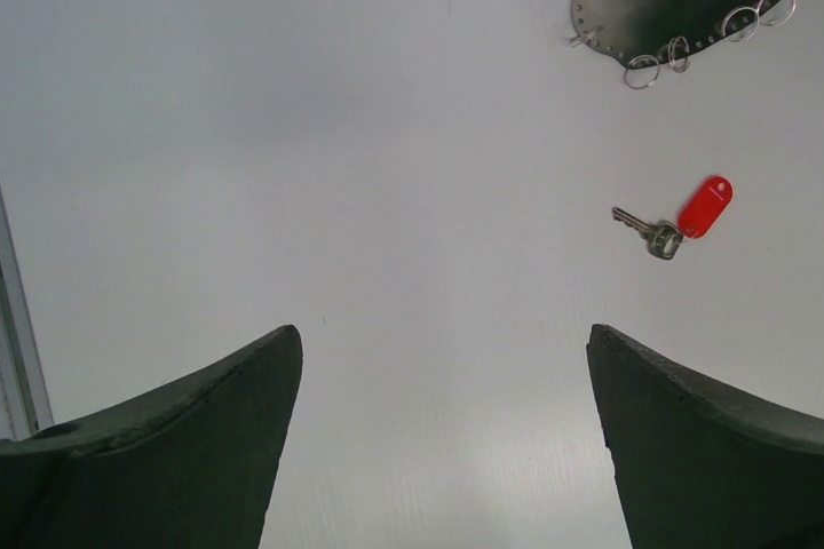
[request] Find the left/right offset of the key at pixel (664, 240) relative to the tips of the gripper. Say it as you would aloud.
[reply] Right: fifteen centimetres
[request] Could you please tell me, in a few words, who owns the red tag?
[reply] I can't tell from the photo.
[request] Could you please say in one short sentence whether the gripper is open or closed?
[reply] The gripper is open.
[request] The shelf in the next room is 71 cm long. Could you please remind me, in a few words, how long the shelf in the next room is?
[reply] It is 71 cm long.
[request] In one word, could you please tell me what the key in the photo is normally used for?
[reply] Unlocking
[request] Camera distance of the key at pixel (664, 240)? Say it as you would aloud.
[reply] Thirty-four centimetres
